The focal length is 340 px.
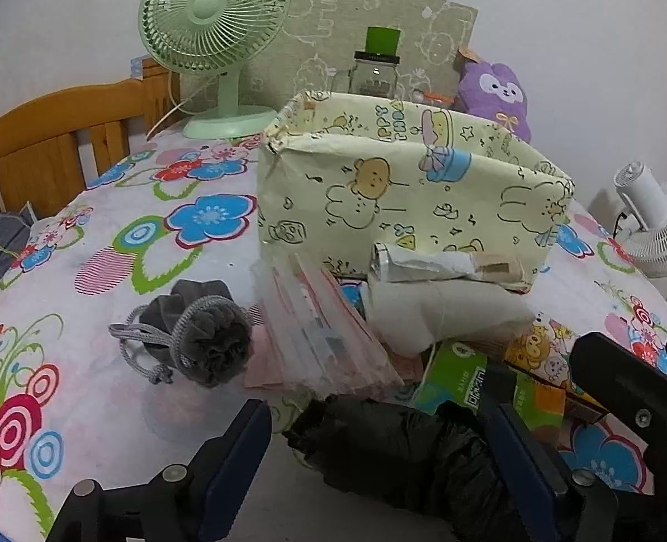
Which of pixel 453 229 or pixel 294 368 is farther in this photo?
pixel 453 229

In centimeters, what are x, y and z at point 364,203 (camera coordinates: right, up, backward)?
(1.7, 3.8, -19.1)

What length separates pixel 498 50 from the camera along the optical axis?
53.4cm

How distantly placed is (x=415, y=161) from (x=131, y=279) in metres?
0.209

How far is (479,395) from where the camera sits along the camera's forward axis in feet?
0.455

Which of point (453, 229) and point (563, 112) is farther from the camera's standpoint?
point (563, 112)

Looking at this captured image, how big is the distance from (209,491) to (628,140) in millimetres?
1021

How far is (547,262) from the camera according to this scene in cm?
27.8

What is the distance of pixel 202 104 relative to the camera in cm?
61.7

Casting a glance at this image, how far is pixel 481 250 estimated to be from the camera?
0.212 meters

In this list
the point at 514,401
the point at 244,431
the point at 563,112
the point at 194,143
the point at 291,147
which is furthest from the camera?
the point at 563,112

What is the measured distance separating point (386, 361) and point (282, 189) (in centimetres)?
10.7

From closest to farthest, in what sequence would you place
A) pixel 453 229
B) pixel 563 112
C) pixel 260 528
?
pixel 260 528, pixel 453 229, pixel 563 112

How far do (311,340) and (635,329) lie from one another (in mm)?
284

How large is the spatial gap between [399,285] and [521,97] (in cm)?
57.0

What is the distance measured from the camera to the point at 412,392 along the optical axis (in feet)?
0.536

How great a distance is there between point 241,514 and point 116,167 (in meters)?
0.475

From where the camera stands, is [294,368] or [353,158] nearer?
[294,368]

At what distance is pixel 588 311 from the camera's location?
0.227 meters

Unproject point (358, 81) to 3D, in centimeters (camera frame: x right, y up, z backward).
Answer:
(2.9, 29.8, -48.2)

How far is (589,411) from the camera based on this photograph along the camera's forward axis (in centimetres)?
13.7

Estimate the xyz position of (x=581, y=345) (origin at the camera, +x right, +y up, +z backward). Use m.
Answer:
(0.079, -0.022, -0.088)

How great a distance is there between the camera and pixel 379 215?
197 mm
